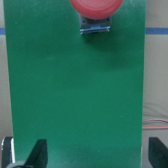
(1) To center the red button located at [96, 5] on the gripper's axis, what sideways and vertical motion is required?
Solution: Left 0 centimeters; up 11 centimeters
